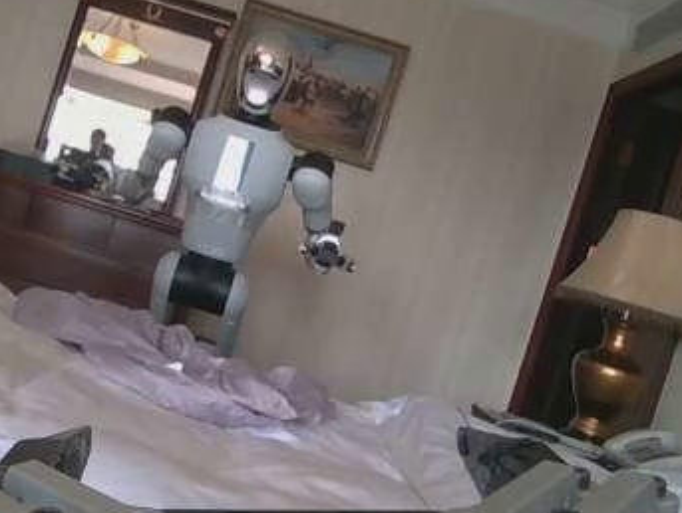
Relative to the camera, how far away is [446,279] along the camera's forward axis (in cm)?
378.9

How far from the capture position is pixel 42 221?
10.163 ft

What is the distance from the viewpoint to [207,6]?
11.754 ft

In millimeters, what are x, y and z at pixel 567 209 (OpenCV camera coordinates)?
(1054, -220, 3838)

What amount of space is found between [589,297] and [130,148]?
2.175m

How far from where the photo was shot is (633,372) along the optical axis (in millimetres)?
2471

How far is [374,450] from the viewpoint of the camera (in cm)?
126.8

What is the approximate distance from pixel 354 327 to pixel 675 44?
1.805m

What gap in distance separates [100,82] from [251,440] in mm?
2841

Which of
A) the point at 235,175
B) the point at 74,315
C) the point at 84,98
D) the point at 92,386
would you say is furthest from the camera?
the point at 84,98

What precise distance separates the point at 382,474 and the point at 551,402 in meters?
2.711

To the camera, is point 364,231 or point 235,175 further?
point 364,231

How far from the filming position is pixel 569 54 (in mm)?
3836

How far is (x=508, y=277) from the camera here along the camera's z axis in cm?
381.5

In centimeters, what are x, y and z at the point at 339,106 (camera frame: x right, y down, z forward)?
(-1.7, -70.7, 370.7)

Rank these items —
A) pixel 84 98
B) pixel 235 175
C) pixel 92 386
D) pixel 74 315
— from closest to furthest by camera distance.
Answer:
pixel 92 386, pixel 74 315, pixel 235 175, pixel 84 98

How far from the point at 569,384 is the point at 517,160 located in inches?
42.05

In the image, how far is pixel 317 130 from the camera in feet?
12.129

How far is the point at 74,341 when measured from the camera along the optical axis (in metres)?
1.280

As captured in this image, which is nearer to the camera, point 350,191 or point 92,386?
point 92,386

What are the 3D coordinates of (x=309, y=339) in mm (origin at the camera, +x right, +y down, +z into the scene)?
(-158, 393, 3722)

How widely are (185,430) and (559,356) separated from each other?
2.950 metres

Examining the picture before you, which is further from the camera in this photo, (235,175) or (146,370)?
(235,175)
